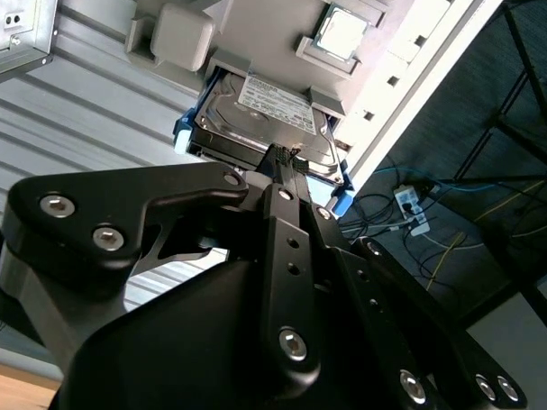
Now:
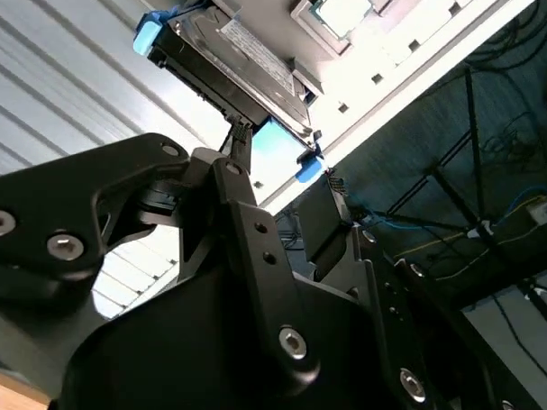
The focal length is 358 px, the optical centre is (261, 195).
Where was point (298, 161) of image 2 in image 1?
[332, 196]
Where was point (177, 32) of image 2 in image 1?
[204, 127]
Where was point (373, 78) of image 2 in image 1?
[389, 82]
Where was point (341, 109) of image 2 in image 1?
[366, 117]
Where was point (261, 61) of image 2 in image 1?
[280, 113]
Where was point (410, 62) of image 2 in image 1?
[421, 57]
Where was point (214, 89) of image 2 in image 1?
[245, 161]
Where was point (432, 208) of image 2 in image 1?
[504, 161]
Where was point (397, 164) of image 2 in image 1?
[453, 126]
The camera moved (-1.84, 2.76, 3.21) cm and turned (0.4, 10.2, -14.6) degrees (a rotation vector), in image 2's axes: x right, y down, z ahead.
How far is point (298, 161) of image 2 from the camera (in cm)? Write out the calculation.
Same point in image 1: (332, 196)
Lens distortion: small
Without the rotation = (332, 196) rotated by (-0.4, -10.2, 14.6) degrees = (265, 208)
Shift in y = 208 − 161 = 47 px
Pixels from centre = 208 − 195 = 13 px
Depth = (focal length × move down − pixels from centre × move ahead) ÷ shift = (358 × 2.76 − 13 × 3.21) ÷ 47 = (988.08 − 41.73) ÷ 47 = 946.35 ÷ 47 = 20.1 cm
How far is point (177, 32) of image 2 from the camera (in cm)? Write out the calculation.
Same point in image 1: (204, 127)
Lens distortion: small
Without the rotation = (204, 127) rotated by (-0.4, -10.2, 14.6) degrees = (157, 106)
Shift in y = 106 − 32 = 74 px
Pixels from centre = 106 − 195 = -89 px
Depth = (focal length × move down − pixels from centre × move ahead) ÷ shift = (358 × 2.76 − (-89) × 3.21) ÷ 74 = (988.08 − (-285.69)) ÷ 74 = 1273.77 ÷ 74 = 17.2 cm
